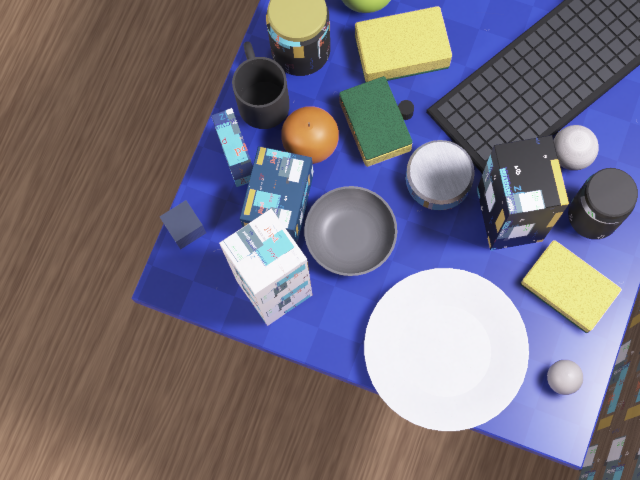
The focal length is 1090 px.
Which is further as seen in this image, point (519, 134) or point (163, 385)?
point (163, 385)

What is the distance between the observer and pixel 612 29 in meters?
1.427

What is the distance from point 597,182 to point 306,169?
1.141 feet

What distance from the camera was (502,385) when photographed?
1316 mm

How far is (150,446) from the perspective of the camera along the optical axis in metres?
2.092

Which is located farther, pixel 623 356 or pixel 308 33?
pixel 623 356

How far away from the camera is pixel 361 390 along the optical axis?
83.02 inches

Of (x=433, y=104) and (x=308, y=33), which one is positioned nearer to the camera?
(x=308, y=33)

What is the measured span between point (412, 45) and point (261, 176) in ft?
0.879

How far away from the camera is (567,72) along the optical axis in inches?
55.64

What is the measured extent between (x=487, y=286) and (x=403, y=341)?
124 mm

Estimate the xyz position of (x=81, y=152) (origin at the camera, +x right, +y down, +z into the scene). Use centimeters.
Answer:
(-49.2, -18.0, 224.4)

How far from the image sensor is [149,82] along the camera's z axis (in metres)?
2.280

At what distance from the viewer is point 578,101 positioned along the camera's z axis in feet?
4.603

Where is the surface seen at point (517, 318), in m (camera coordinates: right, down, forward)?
(0.241, 0.096, 1.327)

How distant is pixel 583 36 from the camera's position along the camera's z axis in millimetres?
1425

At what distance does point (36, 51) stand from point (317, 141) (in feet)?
3.800
